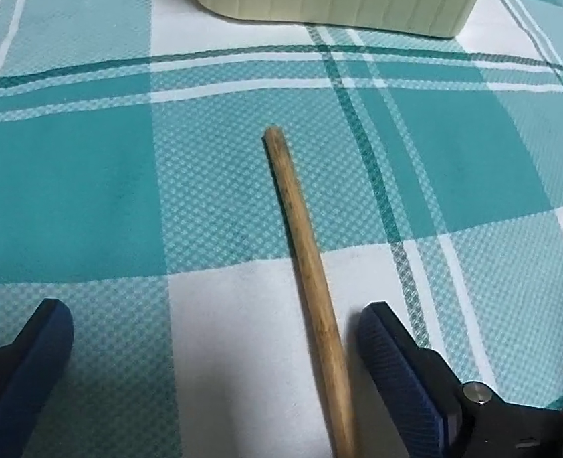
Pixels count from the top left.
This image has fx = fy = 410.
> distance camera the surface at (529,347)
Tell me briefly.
It's roughly 13 cm from the lens.
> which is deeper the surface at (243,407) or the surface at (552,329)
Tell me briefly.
It would be the surface at (552,329).
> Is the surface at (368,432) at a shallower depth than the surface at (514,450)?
No
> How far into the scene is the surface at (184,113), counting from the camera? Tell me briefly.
Approximately 15 cm.
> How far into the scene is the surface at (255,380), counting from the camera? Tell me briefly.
Roughly 11 cm from the viewpoint.
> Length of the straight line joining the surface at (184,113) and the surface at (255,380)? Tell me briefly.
That's roughly 10 cm.
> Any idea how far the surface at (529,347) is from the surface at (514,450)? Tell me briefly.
That's roughly 8 cm.
